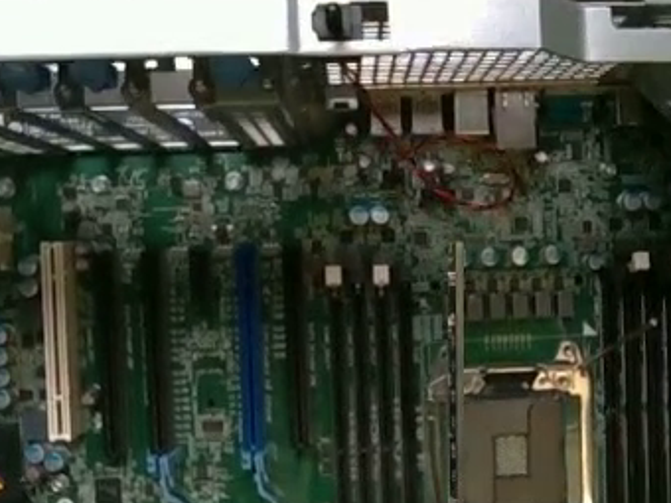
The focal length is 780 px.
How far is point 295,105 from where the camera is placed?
28.6 cm

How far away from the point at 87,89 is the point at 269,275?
0.133 metres

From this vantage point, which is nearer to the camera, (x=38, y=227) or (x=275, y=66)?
(x=275, y=66)

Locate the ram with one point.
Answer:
(456, 371)

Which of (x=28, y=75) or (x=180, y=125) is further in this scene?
(x=180, y=125)

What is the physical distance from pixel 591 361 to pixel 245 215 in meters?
0.171

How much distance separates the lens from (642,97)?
0.324 m

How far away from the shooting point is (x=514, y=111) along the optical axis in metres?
0.320

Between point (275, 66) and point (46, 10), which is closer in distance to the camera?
point (46, 10)

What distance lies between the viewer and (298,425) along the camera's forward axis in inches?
13.71

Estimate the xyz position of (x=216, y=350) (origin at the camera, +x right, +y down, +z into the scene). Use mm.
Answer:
(-53, 44, 354)

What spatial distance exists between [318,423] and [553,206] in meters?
0.146

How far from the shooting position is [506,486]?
13.75 inches

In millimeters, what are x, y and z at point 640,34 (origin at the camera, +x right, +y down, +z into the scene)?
(87, -62, 214)

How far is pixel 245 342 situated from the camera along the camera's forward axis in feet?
1.151

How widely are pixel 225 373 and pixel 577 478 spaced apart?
0.552 feet

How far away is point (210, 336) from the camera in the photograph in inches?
13.95

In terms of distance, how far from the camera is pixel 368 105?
338 millimetres
